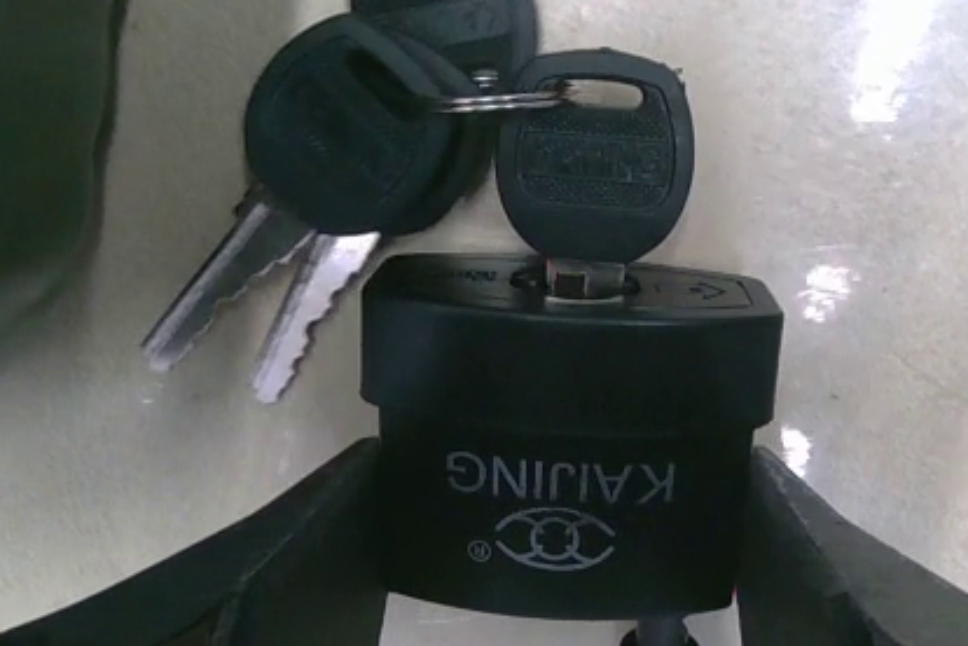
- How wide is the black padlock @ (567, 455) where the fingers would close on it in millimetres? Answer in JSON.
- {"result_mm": 51}
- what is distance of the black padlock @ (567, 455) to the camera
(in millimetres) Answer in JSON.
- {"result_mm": 121}
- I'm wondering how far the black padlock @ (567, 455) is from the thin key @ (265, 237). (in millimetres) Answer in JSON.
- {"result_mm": 60}
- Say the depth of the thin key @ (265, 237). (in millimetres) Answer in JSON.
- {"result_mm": 141}
